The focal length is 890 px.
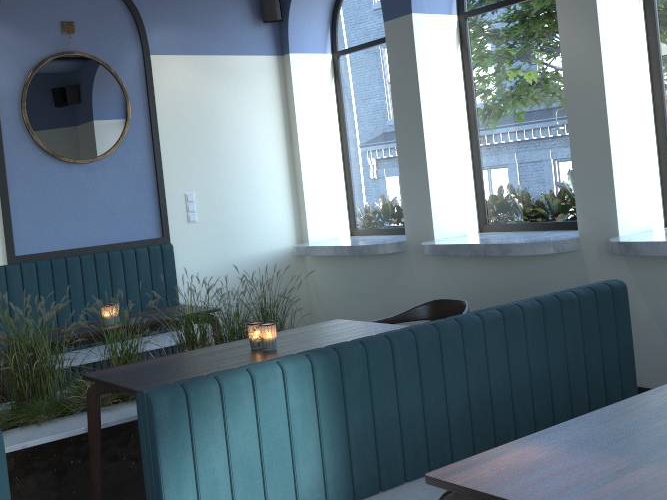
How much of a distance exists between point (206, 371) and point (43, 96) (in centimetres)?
365

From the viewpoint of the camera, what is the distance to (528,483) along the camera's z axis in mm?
2042

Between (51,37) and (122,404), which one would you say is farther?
(51,37)

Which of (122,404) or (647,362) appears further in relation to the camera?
(647,362)

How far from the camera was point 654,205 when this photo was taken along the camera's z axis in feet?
18.1

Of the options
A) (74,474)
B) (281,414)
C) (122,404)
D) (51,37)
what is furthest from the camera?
(51,37)

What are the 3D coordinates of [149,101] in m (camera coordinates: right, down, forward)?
(-1.48, -1.19, 7.04)

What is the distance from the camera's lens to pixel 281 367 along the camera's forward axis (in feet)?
9.00

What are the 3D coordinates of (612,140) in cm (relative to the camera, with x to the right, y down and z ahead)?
(166, -65, 528)

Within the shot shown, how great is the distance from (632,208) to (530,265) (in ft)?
2.60

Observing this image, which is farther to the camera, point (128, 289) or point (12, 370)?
point (128, 289)

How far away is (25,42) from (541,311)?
4.67m

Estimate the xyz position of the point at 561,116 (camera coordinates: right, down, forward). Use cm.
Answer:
(158, -93, 613)

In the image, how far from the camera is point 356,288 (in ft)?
24.3

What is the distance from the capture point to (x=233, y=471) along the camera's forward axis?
8.61 feet

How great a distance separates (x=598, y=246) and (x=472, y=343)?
2.51m

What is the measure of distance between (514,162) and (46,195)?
3480mm

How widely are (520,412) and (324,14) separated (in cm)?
536

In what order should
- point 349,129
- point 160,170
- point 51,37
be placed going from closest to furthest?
point 51,37 → point 160,170 → point 349,129

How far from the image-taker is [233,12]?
7.53 m

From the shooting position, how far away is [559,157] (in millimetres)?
6192

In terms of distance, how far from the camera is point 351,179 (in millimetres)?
8075

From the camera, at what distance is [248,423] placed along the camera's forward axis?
265cm
